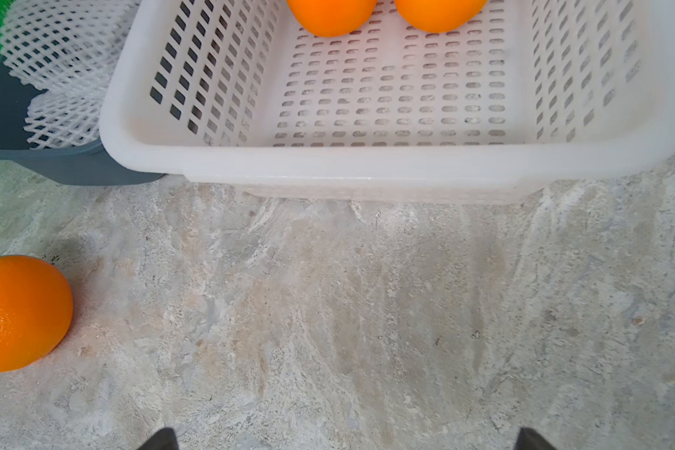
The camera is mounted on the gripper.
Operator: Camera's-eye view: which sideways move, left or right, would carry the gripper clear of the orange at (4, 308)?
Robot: right
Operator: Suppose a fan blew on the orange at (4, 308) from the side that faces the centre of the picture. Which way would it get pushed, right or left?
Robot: left
